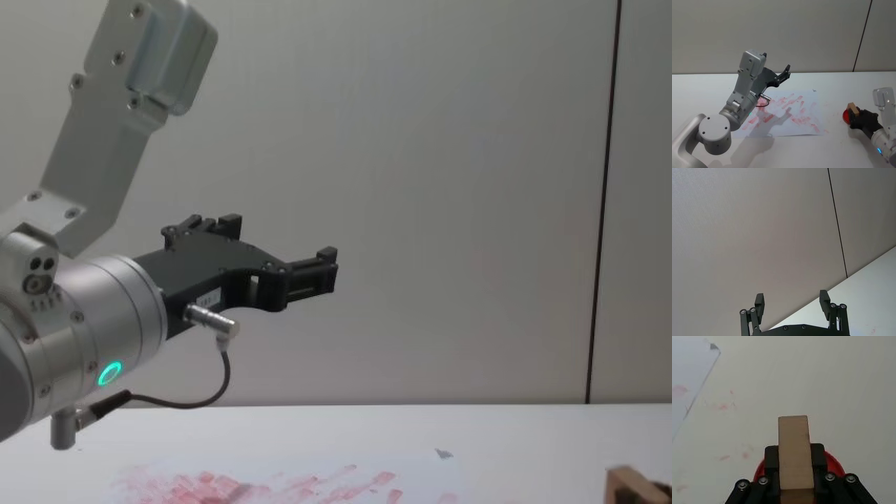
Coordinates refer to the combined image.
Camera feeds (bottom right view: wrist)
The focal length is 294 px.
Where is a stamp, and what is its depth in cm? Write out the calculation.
Pixel: (794, 456)
Opposite edges: (779, 462), (811, 460)
Apparent size = √((811 − 779)² + (462 − 460)²) = 32 px
Physical size ≈ 1.7 cm
Depth = focal length × physical size / apparent size = 294 × 1.7 / 32 = 15.6 cm
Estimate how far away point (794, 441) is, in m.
0.161
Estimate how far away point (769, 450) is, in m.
0.164
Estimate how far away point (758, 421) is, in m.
0.246
